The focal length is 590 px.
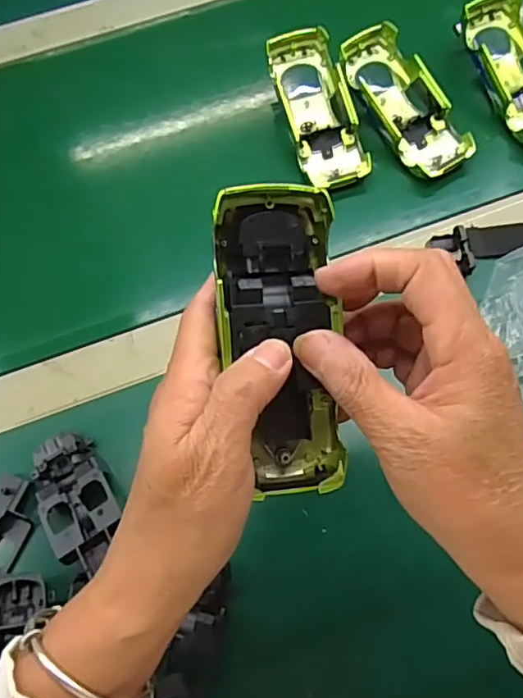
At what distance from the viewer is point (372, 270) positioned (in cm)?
23.3

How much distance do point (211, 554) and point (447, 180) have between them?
369 millimetres

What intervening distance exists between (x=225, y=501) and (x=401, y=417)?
74mm

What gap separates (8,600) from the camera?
1.162ft

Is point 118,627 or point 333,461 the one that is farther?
point 333,461

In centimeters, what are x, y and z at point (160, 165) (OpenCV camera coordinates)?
(-8.4, -15.2, 49.1)

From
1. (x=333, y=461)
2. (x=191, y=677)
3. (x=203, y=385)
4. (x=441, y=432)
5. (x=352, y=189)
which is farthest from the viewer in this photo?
(x=352, y=189)

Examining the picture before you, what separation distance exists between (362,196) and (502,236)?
0.113m

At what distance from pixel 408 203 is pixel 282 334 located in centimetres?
26.6

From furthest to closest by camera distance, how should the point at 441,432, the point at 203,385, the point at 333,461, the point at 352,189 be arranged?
the point at 352,189, the point at 333,461, the point at 203,385, the point at 441,432

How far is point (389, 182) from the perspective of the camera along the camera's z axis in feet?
1.547

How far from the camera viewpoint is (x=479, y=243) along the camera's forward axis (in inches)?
17.21

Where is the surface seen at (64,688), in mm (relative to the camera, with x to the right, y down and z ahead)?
(-74, 127, 223)

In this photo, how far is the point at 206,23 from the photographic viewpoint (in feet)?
1.798

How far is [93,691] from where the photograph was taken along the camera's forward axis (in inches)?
8.78

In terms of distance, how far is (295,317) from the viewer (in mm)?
253

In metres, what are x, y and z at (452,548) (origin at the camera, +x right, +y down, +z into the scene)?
(0.073, 0.076, 0.221)

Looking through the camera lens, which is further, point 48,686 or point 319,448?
point 319,448

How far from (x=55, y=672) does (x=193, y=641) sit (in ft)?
0.395

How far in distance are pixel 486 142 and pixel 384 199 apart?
0.334 ft

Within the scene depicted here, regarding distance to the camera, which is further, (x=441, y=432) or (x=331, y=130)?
(x=331, y=130)

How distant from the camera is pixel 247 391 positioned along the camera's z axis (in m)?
0.224

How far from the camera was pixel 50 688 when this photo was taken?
0.729 ft
